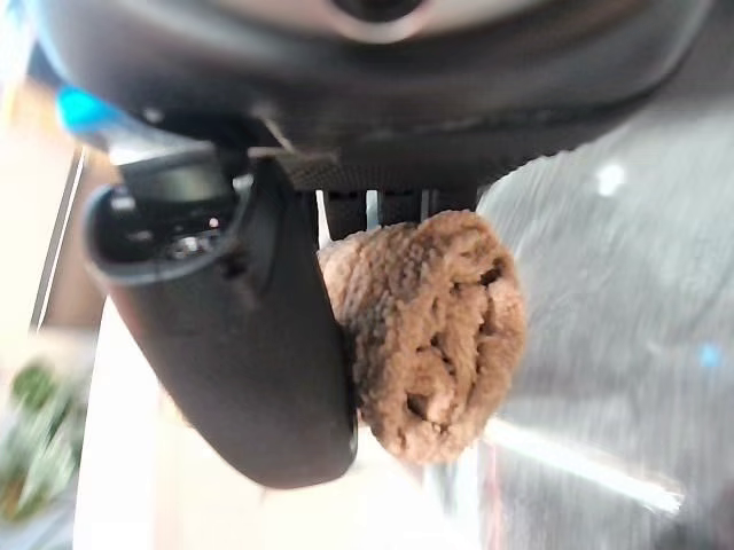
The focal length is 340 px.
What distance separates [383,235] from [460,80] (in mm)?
43

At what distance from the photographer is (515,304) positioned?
0.082 metres

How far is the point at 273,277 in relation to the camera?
2.03 inches

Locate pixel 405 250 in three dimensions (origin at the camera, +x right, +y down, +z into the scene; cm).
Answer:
(0.9, -0.7, 7.6)

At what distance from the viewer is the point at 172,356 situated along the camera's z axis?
0.052 meters

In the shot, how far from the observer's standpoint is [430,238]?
75 mm

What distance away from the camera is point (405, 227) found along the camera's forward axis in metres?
0.081

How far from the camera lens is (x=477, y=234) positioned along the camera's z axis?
7.9 cm

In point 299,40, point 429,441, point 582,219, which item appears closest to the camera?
point 299,40

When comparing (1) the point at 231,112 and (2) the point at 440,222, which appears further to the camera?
(2) the point at 440,222

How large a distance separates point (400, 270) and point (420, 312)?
0.010m

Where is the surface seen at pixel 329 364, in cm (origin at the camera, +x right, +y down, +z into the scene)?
(-0.7, 1.5, 6.5)

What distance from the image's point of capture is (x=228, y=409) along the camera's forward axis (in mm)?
60

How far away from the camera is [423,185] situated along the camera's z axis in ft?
0.230

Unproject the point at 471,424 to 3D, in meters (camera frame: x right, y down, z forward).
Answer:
(0.023, 0.031, 0.075)

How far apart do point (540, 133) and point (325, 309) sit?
0.146 ft

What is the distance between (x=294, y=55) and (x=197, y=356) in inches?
1.69

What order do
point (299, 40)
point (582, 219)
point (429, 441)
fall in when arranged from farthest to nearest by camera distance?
point (582, 219) > point (429, 441) > point (299, 40)

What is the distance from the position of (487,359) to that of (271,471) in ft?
0.172

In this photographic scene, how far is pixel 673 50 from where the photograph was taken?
0.145 ft

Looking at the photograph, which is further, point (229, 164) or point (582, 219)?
point (582, 219)

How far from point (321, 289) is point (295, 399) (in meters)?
0.020

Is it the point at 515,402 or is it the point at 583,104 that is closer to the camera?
the point at 583,104
